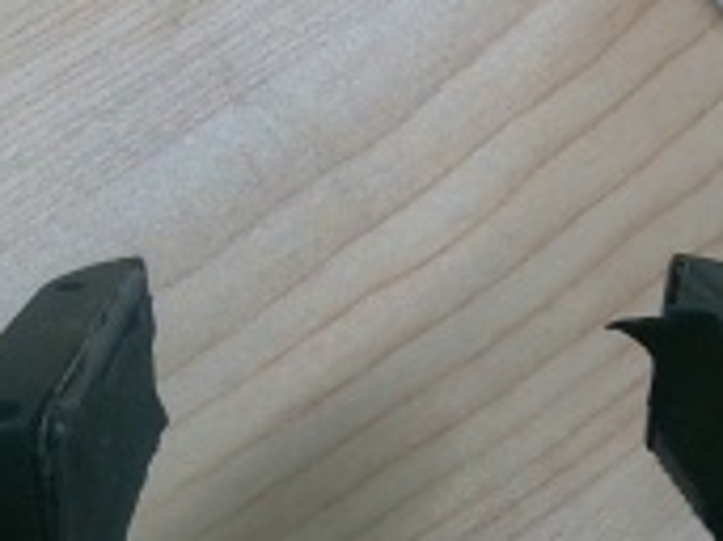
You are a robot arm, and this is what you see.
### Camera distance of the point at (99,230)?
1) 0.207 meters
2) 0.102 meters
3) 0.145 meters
3)

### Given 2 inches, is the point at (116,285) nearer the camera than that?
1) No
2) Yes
1)

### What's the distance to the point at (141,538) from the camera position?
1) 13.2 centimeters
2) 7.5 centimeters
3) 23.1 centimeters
1)

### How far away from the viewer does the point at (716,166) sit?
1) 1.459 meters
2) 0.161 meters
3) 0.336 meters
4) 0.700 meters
2)

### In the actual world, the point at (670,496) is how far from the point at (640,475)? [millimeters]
6 millimeters

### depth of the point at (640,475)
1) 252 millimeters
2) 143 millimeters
2)

